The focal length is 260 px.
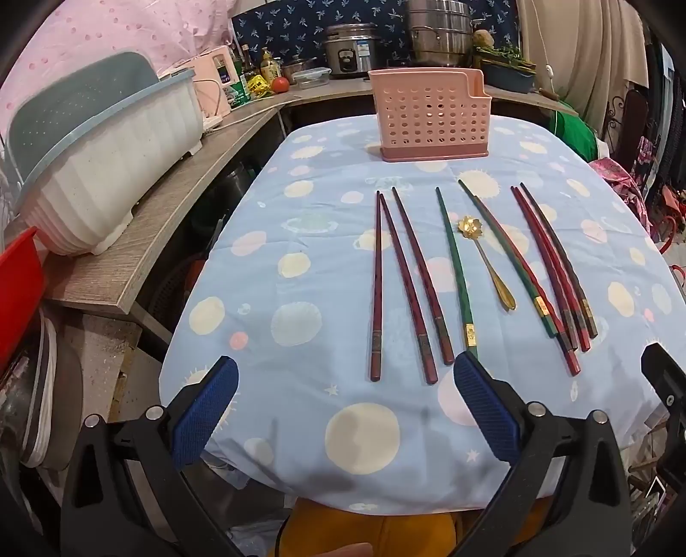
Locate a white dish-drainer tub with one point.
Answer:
[107, 163]

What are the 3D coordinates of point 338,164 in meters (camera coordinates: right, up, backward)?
(-0.008, 0.184, -0.402)

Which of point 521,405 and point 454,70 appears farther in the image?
point 454,70

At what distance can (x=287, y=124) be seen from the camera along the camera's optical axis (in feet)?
2.78

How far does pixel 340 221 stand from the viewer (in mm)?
306

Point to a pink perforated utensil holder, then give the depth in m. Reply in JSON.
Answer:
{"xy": [430, 115], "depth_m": 0.320}

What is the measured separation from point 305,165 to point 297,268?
24.0cm

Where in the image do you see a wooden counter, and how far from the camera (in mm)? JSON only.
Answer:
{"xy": [142, 249], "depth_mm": 241}

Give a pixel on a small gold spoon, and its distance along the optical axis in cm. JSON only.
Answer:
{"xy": [487, 262], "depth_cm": 23.2}

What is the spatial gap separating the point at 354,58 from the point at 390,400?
113.1 cm

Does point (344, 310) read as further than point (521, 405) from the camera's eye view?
Yes

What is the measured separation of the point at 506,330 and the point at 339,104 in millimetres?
863

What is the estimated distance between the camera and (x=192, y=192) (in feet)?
1.02

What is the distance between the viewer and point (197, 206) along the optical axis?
0.65 metres

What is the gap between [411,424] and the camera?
15.8 cm

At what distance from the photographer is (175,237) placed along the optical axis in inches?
25.31

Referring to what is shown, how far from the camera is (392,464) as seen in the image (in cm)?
14.3

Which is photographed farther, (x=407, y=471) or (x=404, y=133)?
(x=404, y=133)

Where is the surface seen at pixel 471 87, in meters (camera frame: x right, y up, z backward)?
(0.213, 0.317, -0.315)

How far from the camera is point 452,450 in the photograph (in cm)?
14.0

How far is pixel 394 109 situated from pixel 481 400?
0.37m
